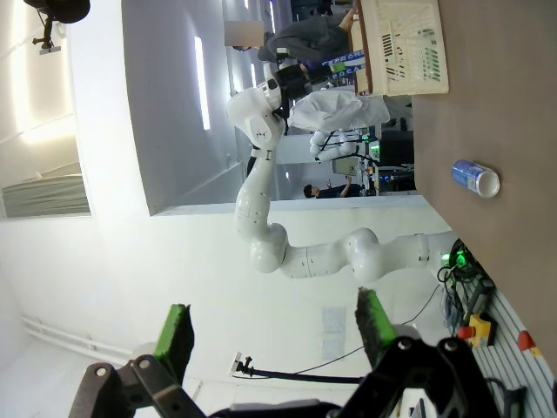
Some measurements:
[request] Compute the depth of pixel <297, 217> in camera coordinates. Measure in m. Format: JSON
[reply] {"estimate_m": 2.02}
[request] Compute the depth of pixel <258, 135> in camera coordinates. Measure in m. Format: JSON
[reply] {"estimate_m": 0.85}
[request] Compute the depth of pixel <130, 16> in camera coordinates. Measure in m. Format: JSON
[reply] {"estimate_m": 1.87}
[request] Compute the depth of pixel <66, 139> in camera coordinates. Measure in m. Format: JSON
[reply] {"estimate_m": 2.77}
[request] Compute the depth of pixel <374, 84> in camera coordinates. Measure in m. Format: JSON
[reply] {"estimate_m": 0.66}
[request] Compute the depth of pixel <89, 132> in camera coordinates. Measure in m. Format: JSON
[reply] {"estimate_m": 2.10}
